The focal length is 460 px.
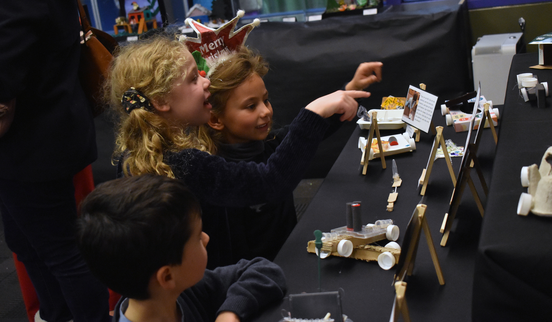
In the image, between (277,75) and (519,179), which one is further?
(277,75)

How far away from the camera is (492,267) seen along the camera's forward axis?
742 mm

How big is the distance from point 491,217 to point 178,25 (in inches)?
145

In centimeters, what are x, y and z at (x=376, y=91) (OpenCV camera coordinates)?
(74, -51, 335)

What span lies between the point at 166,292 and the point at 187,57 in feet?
2.32

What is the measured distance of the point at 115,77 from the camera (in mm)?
1336

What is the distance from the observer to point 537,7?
3.26 metres

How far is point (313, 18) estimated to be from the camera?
3.69 metres

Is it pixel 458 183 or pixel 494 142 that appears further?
pixel 494 142

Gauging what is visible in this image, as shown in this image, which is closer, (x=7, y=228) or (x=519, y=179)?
(x=519, y=179)

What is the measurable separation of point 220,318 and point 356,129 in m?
1.42

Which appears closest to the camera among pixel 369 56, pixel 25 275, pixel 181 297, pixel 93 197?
pixel 93 197

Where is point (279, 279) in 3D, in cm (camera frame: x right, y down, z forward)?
(1, 28, 106)

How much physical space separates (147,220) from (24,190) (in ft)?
3.45

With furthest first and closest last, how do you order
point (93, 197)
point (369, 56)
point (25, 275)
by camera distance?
point (369, 56)
point (25, 275)
point (93, 197)

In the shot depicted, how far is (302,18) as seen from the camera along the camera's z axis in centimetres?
402

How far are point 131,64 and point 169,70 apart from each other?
132mm

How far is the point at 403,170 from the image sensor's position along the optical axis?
1.67 meters

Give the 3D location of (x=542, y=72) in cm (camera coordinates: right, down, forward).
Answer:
(101, -33, 172)

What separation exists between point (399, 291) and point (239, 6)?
3.78 metres

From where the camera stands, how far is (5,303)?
2.47 metres

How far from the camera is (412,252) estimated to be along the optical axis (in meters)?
1.00

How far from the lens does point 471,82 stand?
3.27 meters
